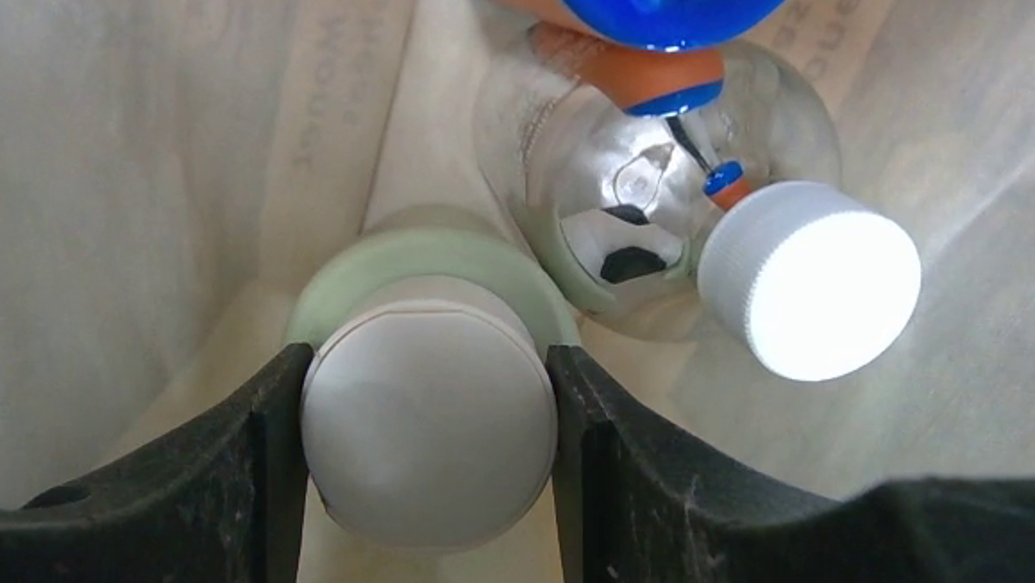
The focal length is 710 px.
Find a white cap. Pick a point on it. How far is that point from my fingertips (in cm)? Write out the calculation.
Where the fingertips would meet: at (434, 354), depth ≈ 14.9 cm
White cap: at (807, 274), depth ≈ 10.8 cm
Forward = object depth − fingertip depth = 10.8 − 14.9 = -4.1 cm
Right of the fingertips ≈ 5.9 cm
Down from the fingertips ≈ -1.7 cm
Distance = √(forward² + right² + down²) = √((-4.1)² + 5.9² + (-1.7)²) = 7.4 cm
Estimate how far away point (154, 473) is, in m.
0.081
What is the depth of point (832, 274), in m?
0.108
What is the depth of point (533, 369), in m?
0.125
